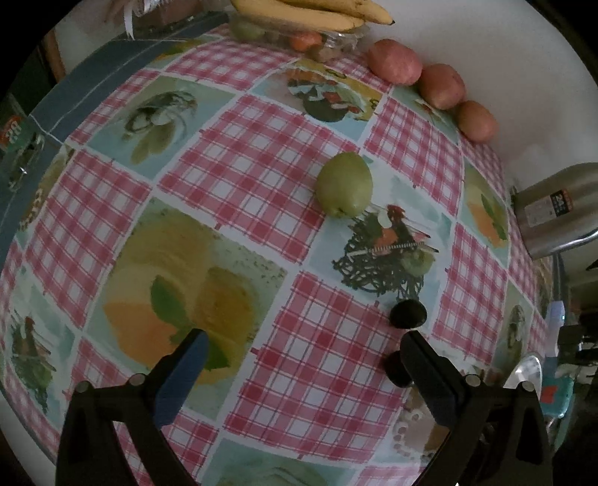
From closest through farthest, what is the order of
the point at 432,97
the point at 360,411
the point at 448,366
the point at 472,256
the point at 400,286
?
the point at 448,366
the point at 360,411
the point at 400,286
the point at 472,256
the point at 432,97

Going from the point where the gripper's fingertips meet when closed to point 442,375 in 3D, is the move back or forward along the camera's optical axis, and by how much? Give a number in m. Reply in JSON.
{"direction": "back", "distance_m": 0.063}

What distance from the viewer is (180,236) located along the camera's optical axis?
0.137 m

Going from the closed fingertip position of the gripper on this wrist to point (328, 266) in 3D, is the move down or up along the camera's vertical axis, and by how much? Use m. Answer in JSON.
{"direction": "up", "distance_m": 0.032}

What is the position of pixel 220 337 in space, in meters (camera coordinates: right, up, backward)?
(-0.052, -0.047, -0.132)

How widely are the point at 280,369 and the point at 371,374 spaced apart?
0.220 feet

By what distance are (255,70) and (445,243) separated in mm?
268

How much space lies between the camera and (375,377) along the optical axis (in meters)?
0.150

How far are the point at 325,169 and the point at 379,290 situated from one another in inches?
3.71

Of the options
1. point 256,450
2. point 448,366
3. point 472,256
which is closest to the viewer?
point 448,366

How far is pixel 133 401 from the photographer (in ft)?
0.164

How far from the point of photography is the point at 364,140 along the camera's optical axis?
189 mm

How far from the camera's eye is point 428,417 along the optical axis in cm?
15.3

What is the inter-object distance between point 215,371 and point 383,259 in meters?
0.143

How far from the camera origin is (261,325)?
14.0cm

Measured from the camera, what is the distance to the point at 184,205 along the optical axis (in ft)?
0.465

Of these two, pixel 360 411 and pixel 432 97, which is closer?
pixel 360 411

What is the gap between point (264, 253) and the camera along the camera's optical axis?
14.9 centimetres

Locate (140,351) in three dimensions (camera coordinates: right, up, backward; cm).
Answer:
(-10.7, -5.8, -11.6)

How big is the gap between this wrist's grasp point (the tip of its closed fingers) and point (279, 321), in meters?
0.019

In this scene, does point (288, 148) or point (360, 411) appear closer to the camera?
point (360, 411)

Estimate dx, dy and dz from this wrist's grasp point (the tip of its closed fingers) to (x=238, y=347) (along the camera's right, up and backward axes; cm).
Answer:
(-4.0, -1.8, -0.3)

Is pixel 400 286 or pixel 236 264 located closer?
pixel 236 264

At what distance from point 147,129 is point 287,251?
0.560 feet

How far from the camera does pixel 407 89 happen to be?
9.53 inches

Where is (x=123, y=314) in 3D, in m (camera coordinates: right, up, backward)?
(-0.121, -0.034, -0.117)

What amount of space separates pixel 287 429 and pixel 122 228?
0.184 meters
